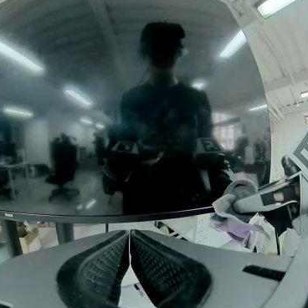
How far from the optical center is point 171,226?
1028 mm

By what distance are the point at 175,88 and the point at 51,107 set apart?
224 millimetres

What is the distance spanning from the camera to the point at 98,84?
19.0 cm

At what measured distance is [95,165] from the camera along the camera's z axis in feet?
0.622

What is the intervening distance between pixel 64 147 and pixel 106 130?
0.076 meters

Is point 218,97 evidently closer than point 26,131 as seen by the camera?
No

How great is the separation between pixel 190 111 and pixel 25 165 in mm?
320

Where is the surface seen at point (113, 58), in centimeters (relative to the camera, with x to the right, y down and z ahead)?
(-6.6, -17.8, 19.6)

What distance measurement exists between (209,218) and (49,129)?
0.836 m

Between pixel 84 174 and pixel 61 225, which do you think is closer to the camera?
pixel 84 174

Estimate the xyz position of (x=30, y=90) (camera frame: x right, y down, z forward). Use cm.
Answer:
(-21.8, -12.8, 15.4)

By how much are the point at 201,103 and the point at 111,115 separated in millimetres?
175

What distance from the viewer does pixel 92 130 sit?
0.188 meters

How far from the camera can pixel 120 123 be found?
0.201 meters

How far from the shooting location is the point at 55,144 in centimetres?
17.0

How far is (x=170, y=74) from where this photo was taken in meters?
0.226

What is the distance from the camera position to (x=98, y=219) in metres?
0.189

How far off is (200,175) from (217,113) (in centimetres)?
13.4

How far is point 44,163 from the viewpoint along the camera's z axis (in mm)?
164

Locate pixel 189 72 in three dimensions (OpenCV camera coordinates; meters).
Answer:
(0.076, -0.165, 0.239)
